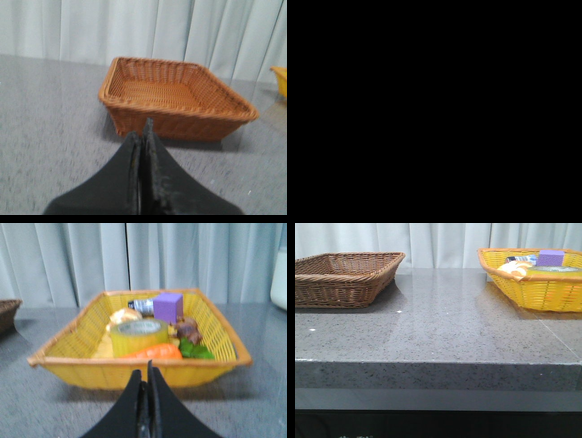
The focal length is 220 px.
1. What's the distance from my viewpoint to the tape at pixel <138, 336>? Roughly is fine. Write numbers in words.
thirty-seven centimetres
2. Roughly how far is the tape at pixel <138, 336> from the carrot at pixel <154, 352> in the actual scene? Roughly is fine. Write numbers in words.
four centimetres
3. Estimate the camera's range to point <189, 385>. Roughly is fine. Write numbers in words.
thirty-two centimetres
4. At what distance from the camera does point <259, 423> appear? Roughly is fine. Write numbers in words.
twenty-six centimetres
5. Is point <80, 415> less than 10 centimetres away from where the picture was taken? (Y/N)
N
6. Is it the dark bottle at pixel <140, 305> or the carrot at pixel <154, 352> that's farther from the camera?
the dark bottle
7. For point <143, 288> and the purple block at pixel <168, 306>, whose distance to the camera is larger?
point <143, 288>
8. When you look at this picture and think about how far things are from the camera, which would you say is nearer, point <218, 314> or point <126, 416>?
point <126, 416>
